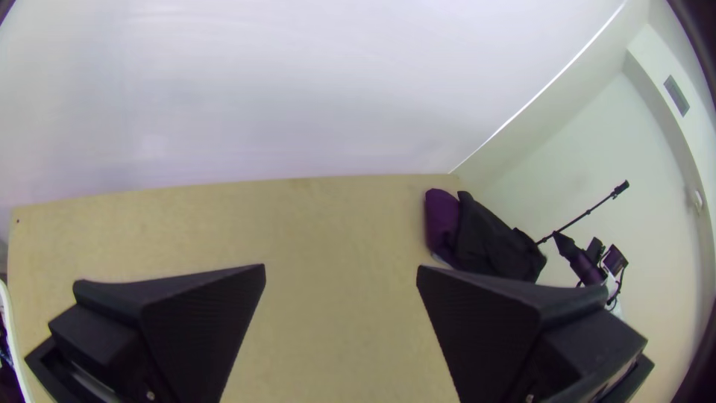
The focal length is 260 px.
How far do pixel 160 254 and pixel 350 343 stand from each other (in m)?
0.317

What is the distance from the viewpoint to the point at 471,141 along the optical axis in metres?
0.946

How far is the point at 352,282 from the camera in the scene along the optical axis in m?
0.428

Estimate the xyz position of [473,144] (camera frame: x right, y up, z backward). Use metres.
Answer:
(0.579, 0.268, -0.983)

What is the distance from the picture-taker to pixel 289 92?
17.32 inches

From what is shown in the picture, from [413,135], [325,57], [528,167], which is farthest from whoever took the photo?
[528,167]

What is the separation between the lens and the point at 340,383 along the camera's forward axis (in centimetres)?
32.2

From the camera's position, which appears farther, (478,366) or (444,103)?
(444,103)

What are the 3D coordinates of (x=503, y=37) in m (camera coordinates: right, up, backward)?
(0.427, 0.439, -0.459)

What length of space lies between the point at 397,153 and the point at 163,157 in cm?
66.4

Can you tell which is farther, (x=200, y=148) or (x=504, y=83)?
(x=504, y=83)

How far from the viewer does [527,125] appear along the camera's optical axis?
101.5cm

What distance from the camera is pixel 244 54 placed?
0.333 meters

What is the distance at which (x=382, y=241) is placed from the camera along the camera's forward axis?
1.672 feet

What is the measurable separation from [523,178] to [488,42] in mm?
1570

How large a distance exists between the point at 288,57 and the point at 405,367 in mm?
570

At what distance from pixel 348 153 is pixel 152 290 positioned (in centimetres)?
67.6

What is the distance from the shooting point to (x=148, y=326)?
0.130ft

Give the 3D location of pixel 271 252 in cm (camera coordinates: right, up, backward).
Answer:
(-10.6, -7.2, -38.7)

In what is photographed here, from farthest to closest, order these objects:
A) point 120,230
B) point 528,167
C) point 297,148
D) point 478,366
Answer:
1. point 528,167
2. point 297,148
3. point 120,230
4. point 478,366

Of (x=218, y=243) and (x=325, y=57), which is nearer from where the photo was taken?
(x=218, y=243)

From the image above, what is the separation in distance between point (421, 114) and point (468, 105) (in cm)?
19.0

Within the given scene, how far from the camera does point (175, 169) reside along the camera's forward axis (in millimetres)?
469
